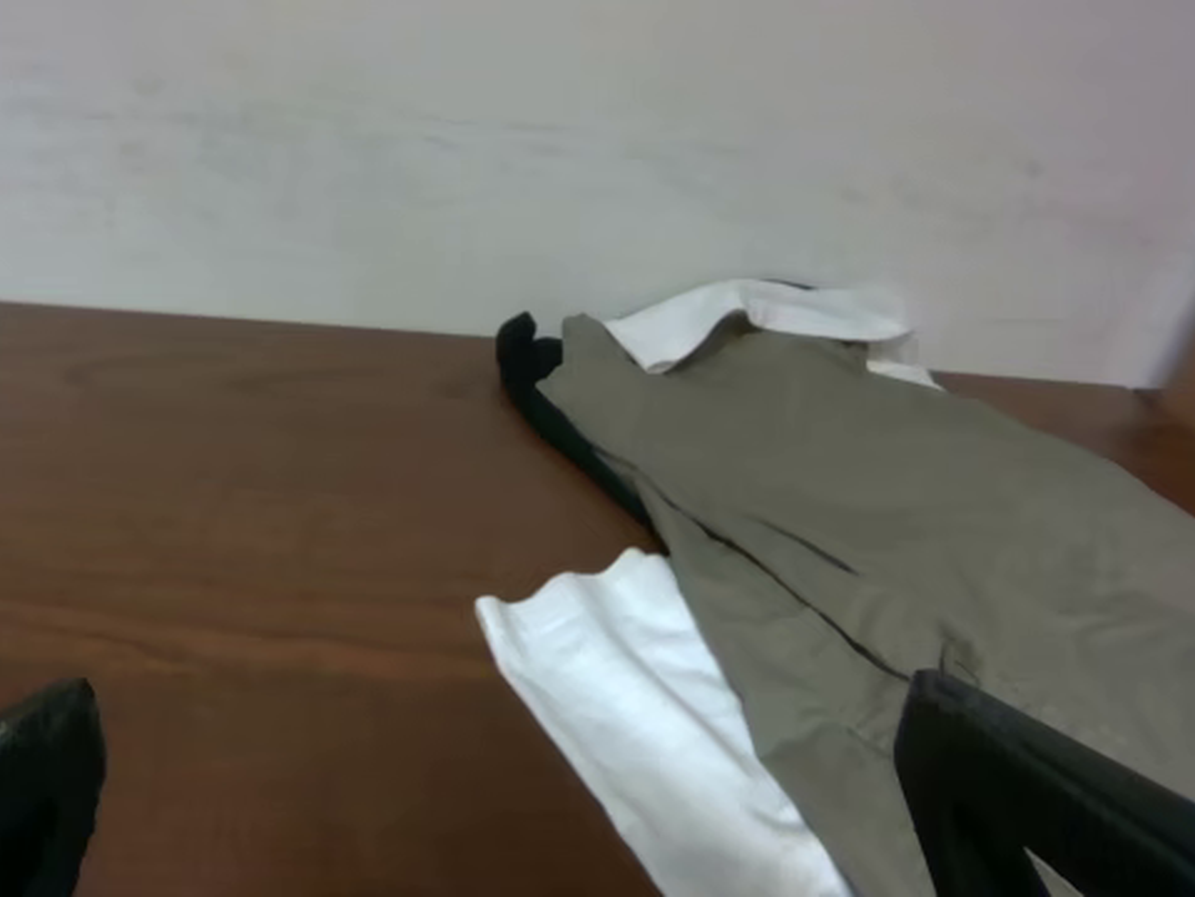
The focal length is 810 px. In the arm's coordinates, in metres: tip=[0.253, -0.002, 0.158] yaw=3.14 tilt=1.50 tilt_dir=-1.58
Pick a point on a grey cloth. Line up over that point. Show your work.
Grey cloth: pixel (902, 536)
Where the gripper would land: below the picture
Offset right in the picture ≈ 0.211 m
Offset up in the picture ≈ 0.263 m
Picture right, in the arm's axes = (cos(yaw), sin(yaw)) = (cos(3.14), sin(3.14)) = (-1.000, 0.002)
Picture up, in the arm's axes = (-sin(yaw), cos(yaw)) = (-0.002, -1.000)
Move = offset right × picture right + offset up × picture up = 0.211 × (-1.000, 0.002) + 0.263 × (-0.002, -1.000) = (-0.212, -0.263) m
New position = tip + move = (0.253, -0.002) + (-0.212, -0.263) = (0.041, -0.265) m
Distance to move = √((-0.212)² + (-0.263)²) = 0.338 m
Already lined up (within 0.02 m)? 0.338 ≥ 0.02, so no
